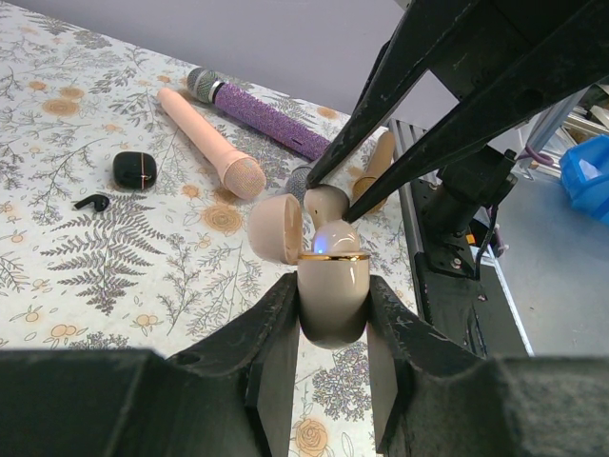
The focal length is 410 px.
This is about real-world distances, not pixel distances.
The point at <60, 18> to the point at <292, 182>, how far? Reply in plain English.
They're about 21.6 in apart.

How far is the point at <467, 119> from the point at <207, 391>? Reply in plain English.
Somewhere around 4.6 in.

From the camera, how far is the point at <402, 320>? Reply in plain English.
Somewhere near 3.8 in.

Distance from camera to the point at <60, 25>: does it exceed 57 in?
nope

